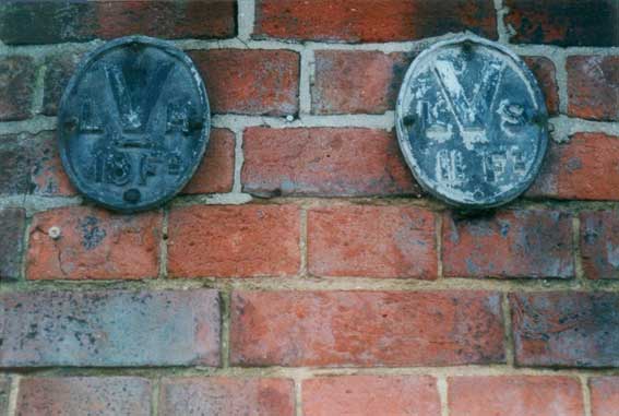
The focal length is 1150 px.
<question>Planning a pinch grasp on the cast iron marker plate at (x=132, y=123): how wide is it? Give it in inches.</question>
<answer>4.9</answer>
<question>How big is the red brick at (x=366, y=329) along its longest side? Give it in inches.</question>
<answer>8.6</answer>
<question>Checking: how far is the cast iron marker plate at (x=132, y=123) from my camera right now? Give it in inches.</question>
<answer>37.7</answer>
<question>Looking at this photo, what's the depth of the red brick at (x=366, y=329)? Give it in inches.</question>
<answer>36.5</answer>
